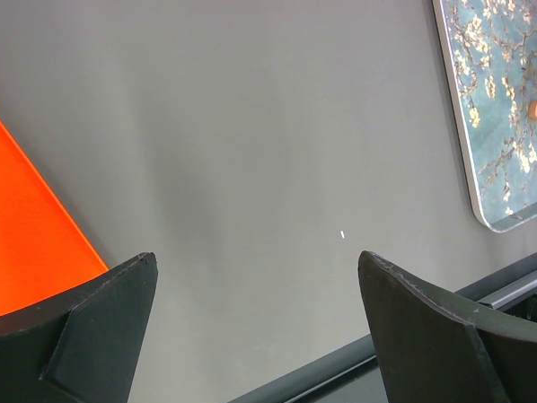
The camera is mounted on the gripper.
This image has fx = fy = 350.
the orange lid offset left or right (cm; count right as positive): -17
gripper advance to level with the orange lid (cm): 6
